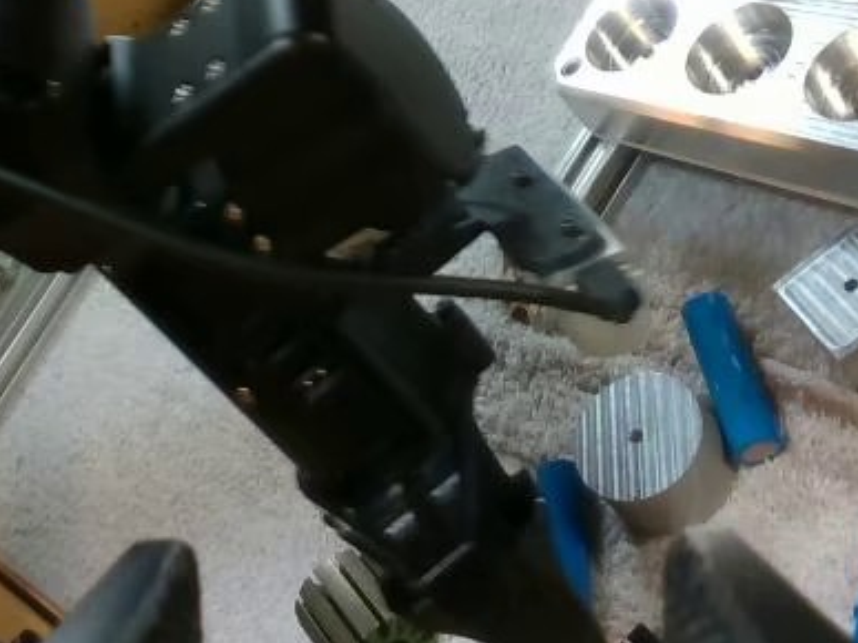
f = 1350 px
camera-to-smooth blue cylinder seen at x=743, y=409 distance: 46.7 centimeters
the smooth blue cylinder seen at x=743, y=409 width across: 1.9 centimeters
